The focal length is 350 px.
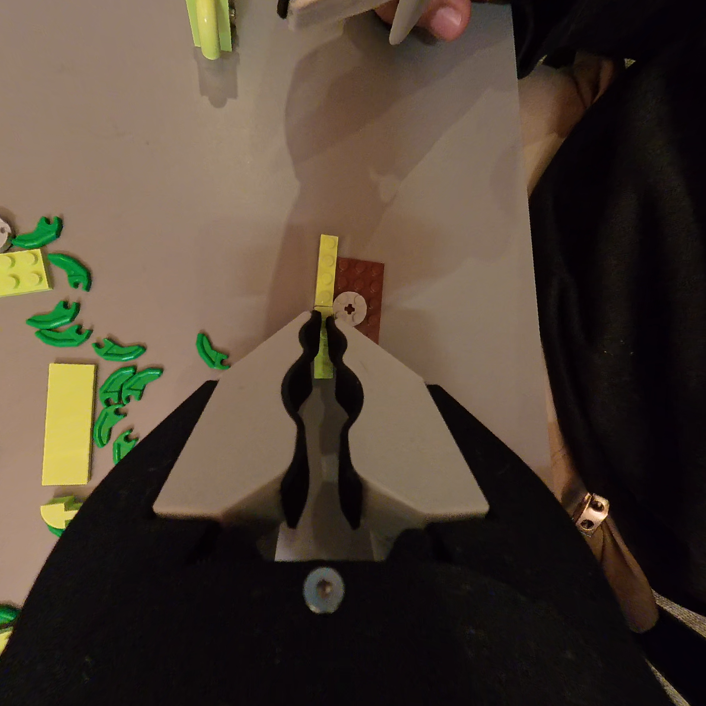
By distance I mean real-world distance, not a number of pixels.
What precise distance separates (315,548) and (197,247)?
146mm

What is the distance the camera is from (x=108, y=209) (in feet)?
0.458

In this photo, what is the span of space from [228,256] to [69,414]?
92 millimetres

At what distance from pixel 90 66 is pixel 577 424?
0.981ft

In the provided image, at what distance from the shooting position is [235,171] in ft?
0.504

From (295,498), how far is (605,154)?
0.814 ft

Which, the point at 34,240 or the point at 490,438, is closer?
the point at 490,438

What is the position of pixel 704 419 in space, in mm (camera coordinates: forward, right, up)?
(171, 160, -31)

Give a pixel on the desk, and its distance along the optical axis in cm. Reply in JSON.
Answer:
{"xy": [140, 118], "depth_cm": 14.4}

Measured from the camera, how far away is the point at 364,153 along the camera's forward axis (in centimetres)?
17.0

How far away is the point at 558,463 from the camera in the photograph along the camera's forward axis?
0.741 ft

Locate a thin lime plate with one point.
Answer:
(322, 353)

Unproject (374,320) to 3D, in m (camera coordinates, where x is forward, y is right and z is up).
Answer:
(0.167, 0.009, 0.015)

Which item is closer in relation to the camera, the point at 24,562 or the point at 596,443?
the point at 24,562

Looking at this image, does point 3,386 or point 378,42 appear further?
point 378,42

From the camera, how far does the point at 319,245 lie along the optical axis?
0.160 meters

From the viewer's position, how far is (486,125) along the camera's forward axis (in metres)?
0.187

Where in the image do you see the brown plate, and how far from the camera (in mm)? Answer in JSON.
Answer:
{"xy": [362, 284], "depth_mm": 166}

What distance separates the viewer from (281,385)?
0.307 feet

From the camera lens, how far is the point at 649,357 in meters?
0.185
